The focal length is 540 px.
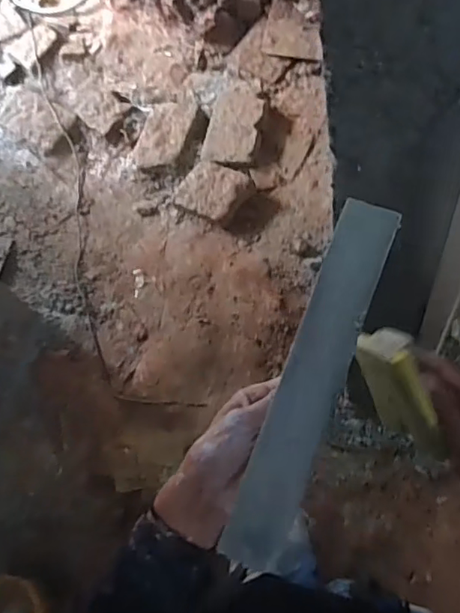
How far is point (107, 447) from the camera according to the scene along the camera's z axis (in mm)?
1582

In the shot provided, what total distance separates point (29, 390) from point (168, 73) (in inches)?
56.07

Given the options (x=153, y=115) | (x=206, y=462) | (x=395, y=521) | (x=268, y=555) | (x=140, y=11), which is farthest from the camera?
(x=140, y=11)

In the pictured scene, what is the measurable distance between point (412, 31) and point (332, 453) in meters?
1.185

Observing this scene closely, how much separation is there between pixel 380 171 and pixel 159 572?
0.445 m

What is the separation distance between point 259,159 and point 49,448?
1197 millimetres

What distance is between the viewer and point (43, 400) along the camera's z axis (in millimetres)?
1686

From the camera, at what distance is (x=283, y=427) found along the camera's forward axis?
1.256ft

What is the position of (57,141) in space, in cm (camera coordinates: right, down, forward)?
(-67.8, -65.0, 226.1)

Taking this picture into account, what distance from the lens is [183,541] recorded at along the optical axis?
0.424 meters

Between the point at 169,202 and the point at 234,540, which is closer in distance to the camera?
the point at 234,540

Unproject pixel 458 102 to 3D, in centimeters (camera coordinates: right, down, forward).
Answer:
(20.3, -18.0, 47.2)

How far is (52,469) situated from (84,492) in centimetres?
12.1

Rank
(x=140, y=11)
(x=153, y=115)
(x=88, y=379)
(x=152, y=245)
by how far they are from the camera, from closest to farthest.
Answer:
(x=88, y=379)
(x=152, y=245)
(x=153, y=115)
(x=140, y=11)

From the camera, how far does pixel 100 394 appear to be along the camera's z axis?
5.518 feet

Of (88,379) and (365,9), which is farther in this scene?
(88,379)

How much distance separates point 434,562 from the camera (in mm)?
1258

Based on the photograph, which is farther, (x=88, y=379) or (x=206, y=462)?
(x=88, y=379)

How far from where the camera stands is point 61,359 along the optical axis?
1762 mm

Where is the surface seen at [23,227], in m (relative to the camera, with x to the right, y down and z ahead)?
(-0.753, -0.288, 2.093)

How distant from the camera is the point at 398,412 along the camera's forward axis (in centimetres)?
42.8

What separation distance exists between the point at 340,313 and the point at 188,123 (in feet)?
6.098

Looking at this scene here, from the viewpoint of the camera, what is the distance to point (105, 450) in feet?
5.193
